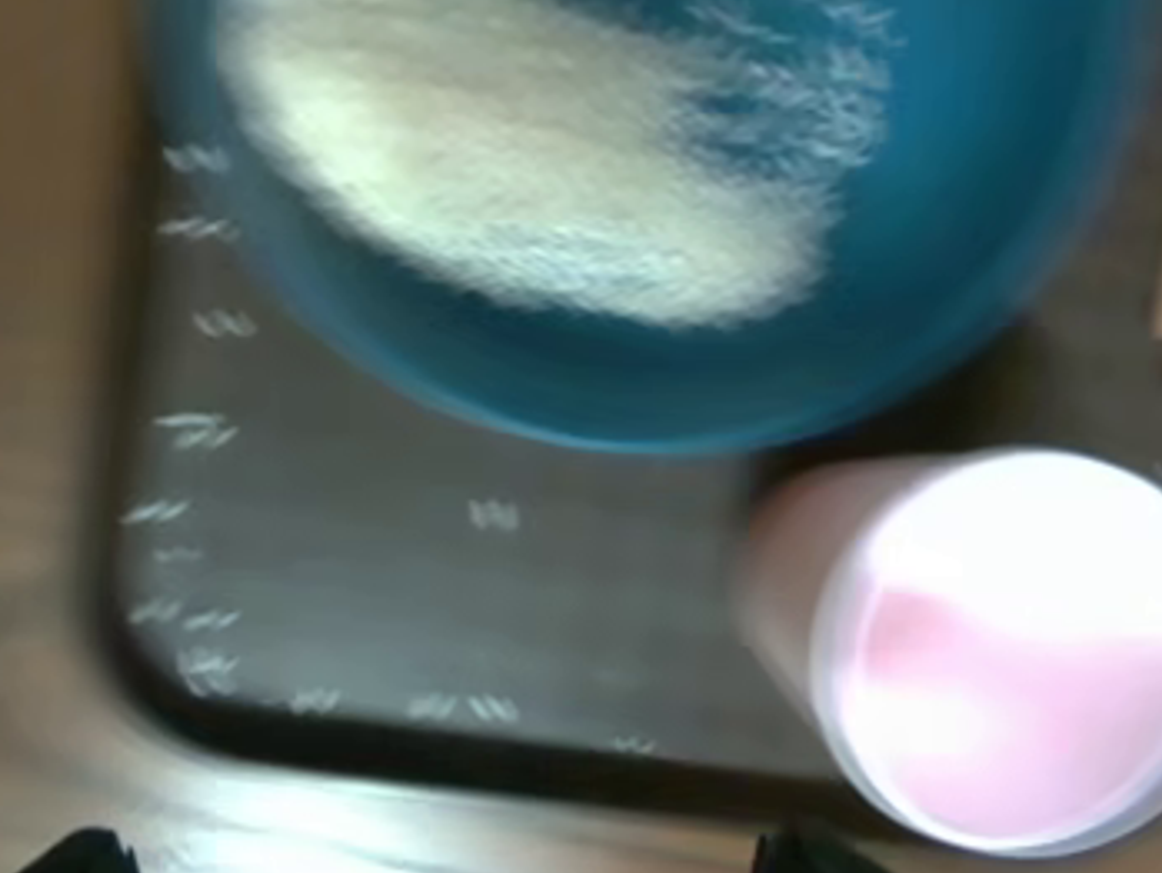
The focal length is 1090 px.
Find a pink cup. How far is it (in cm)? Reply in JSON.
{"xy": [997, 628], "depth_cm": 26.0}
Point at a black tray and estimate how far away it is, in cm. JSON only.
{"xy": [417, 594], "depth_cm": 27.5}
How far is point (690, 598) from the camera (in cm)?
28.0
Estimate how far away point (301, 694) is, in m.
0.277
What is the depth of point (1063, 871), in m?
0.300
